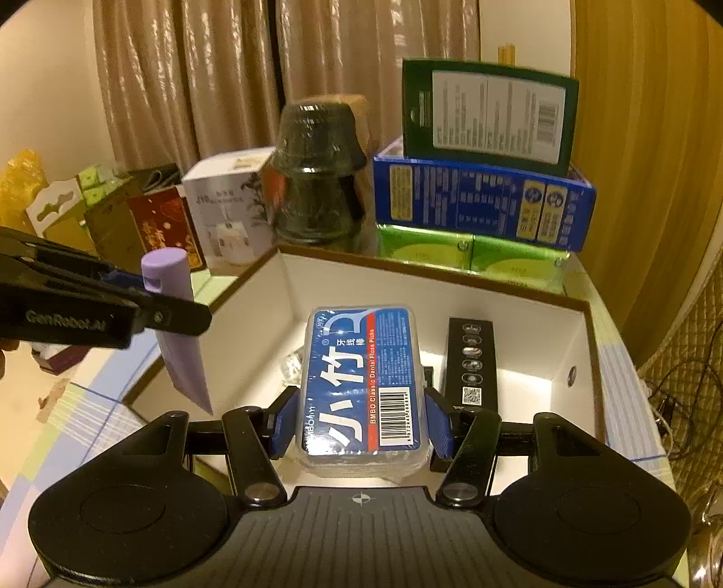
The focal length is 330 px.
Query: Say which is nearer to the lens: the black slim box at pixel (470, 358) or the blue label at pixel (362, 385).
Result: the blue label
Query: Of the two, the white box at pixel (574, 335) and pixel (432, 215), which is closest to the camera?
Result: the white box at pixel (574, 335)
Query: Ranking pixel (631, 355) and pixel (531, 362) by distance from the camera, which comes out farther?
Result: pixel (631, 355)
Query: camera to pixel (234, 500) longer than camera to pixel (456, 320)? Return a boolean.
Result: false
Query: the depth at pixel (591, 293) (cm)? Roughly is fine. Write numbers in words.
Result: forty-five centimetres
Query: Depth of pixel (566, 325) from the viewer (cm)? Roughly is fine. Write numbers in words.
Result: twenty-nine centimetres
Query: From the black slim box at pixel (470, 358), how far is the white box at pixel (574, 335) (cm)? Roughly is fine. Write numbers in words.
Result: twelve centimetres
